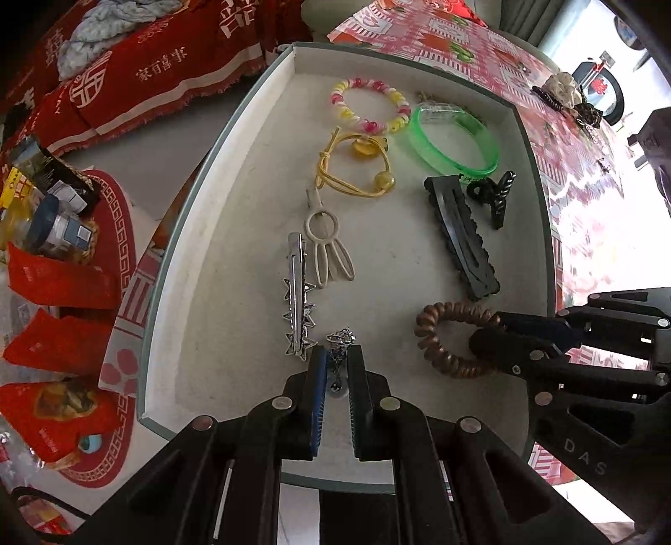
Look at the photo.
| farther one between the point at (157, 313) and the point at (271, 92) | The point at (271, 92) |
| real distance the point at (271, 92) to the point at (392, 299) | 176 millimeters |
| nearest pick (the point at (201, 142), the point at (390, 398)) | The point at (390, 398) |
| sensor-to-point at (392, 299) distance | 138 millimeters |
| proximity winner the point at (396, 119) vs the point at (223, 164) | The point at (223, 164) |
